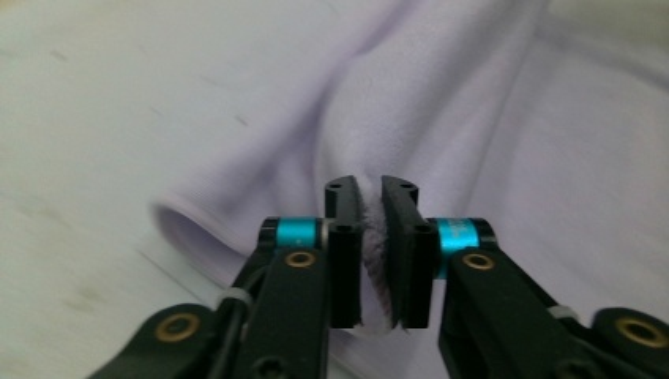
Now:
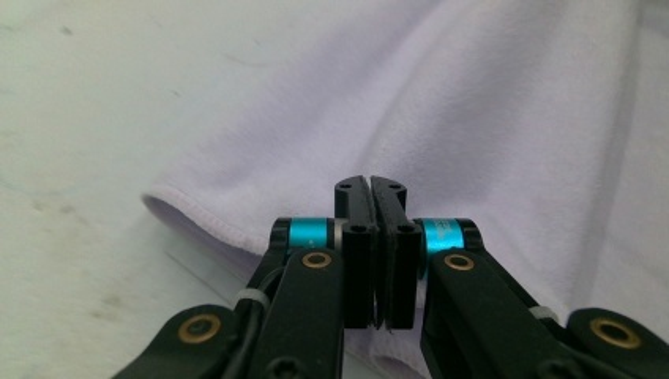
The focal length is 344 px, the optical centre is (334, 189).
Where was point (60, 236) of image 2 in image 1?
[42, 236]
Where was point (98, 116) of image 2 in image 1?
[85, 131]
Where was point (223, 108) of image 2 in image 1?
[199, 125]
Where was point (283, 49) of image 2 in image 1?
[257, 74]
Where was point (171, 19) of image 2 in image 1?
[157, 47]
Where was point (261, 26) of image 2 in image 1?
[238, 53]
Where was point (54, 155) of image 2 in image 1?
[42, 166]
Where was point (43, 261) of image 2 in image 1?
[25, 259]
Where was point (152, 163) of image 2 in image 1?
[131, 173]
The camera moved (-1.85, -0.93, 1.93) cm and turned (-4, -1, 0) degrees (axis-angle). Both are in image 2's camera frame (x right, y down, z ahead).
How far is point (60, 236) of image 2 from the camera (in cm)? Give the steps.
Match in image 1: (42, 236)
Lens distortion: small
With the camera's turn undone = (42, 236) rotated by (4, 1, 0) degrees = (54, 211)
Shift in y = 211 − 236 = -25 px
Pixels from centre = 211 − 189 = 22 px
Depth = (focal length × move down − pixels from centre × move ahead) / shift = (344 × (-0.93) − 22 × 1.93) / (-25) = (-319.92 − 42.46) / (-25) = -362.38 / (-25) = 14.5 cm
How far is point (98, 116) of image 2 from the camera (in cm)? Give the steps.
Match in image 1: (85, 131)
Lens distortion: small
With the camera's turn undone = (85, 131) rotated by (4, 1, 0) degrees = (91, 107)
Shift in y = 107 − 116 = -9 px, too small to triangulate
Depth ≈ 19.1 cm
